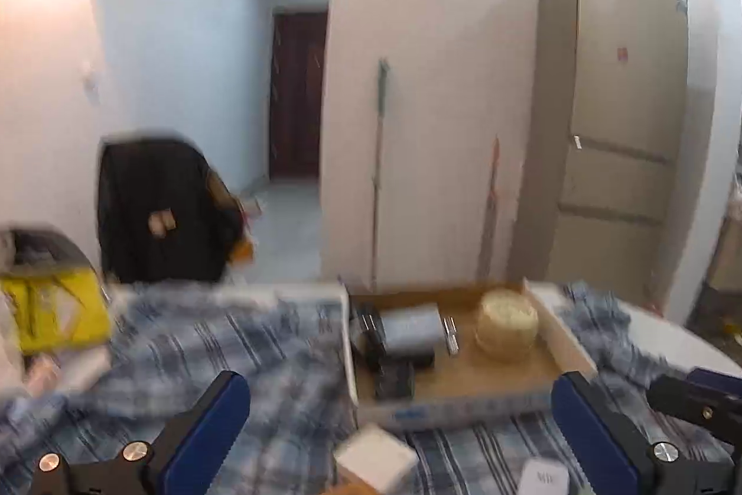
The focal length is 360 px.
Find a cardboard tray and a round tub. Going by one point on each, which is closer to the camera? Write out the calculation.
Cardboard tray: at (460, 402), depth ≈ 29.2 cm
Round tub: at (506, 325), depth ≈ 37.6 cm
Compare the depths: 29.2 < 37.6
Closer to the camera: cardboard tray
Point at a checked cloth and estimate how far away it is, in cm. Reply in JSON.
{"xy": [259, 361], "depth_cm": 35.9}
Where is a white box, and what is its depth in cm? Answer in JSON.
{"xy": [376, 459], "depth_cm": 24.7}
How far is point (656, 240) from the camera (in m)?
1.245
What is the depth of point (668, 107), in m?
1.005
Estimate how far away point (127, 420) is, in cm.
23.8
